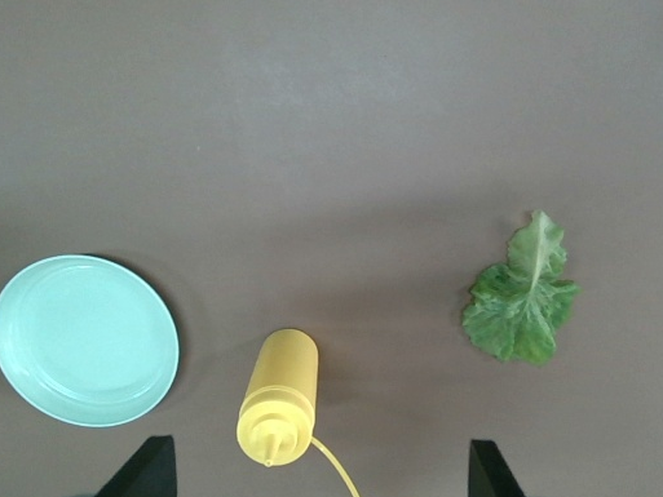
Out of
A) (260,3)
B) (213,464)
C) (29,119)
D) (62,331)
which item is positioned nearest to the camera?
(260,3)

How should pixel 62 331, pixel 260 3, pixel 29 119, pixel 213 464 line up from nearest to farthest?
pixel 260 3 → pixel 29 119 → pixel 62 331 → pixel 213 464

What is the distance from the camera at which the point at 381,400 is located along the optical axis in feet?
1.888

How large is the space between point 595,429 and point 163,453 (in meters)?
0.587

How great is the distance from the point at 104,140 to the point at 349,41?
0.268 meters

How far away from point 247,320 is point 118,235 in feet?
0.540

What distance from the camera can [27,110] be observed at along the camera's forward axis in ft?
1.718

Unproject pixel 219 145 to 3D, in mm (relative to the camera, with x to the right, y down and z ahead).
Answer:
(-114, -105, 523)

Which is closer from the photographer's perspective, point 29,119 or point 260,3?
point 260,3

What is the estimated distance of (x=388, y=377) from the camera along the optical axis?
22.42 inches

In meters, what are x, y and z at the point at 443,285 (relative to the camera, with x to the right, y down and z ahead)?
(0.124, 0.041, 0.545)

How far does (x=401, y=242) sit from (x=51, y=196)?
372 mm

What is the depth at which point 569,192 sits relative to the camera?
1.700ft

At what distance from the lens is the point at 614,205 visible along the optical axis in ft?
1.702

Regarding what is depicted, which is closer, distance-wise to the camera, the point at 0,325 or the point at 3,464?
the point at 0,325

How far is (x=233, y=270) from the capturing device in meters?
0.549

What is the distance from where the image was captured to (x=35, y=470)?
24.08 inches

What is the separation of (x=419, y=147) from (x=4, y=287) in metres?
0.475

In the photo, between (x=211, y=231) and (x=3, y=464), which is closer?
(x=211, y=231)

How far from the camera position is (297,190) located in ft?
1.734

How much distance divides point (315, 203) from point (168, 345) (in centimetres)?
22.5

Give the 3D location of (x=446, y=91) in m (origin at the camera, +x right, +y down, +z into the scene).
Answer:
(0.116, -0.158, 0.502)

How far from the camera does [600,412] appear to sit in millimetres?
569
